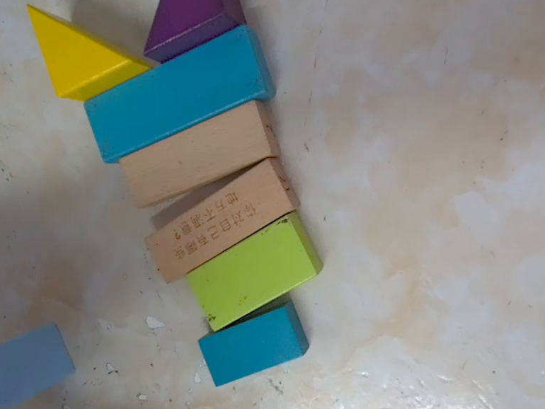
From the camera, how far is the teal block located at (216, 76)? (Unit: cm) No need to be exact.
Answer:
Around 22 cm.
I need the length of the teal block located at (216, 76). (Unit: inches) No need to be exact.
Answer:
Around 4 in.
